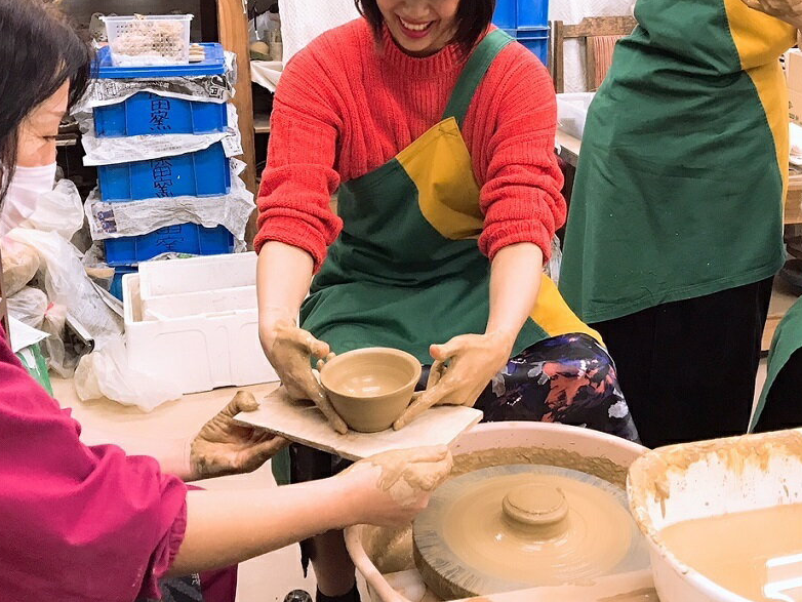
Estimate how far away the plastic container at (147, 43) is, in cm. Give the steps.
Edge pixels: (106, 41), (190, 40)
Physical size ≈ 30.9 cm
Size in pixels = √((190 - 106)² + (41 - 40)²) = 84 px
Focal length ≈ 920 px
Depth = focal length · physical size / size in pixels = 920 · 30.9 / 84 = 338.4 cm
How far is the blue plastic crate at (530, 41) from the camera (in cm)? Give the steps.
Edge pixels: (504, 31), (550, 31)
Physical size ≈ 18.8 cm
Size in pixels = 550 - 504 = 46 px
Depth = focal length · physical size / size in pixels = 920 · 18.8 / 46 = 376.0 cm
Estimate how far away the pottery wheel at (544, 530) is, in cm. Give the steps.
Edge pixels: (412, 553), (635, 523)
Physical size ≈ 30.1 cm
Size in pixels = √((635 - 412)² + (553 - 523)²) = 225 px
Depth = focal length · physical size / size in pixels = 920 · 30.1 / 225 = 123.1 cm
